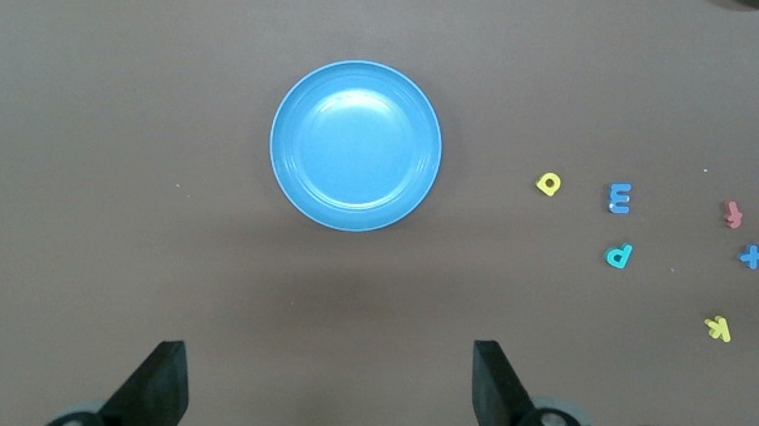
Distance from the fingertips to the blue plate near [356, 138]: 42.4 centimetres.
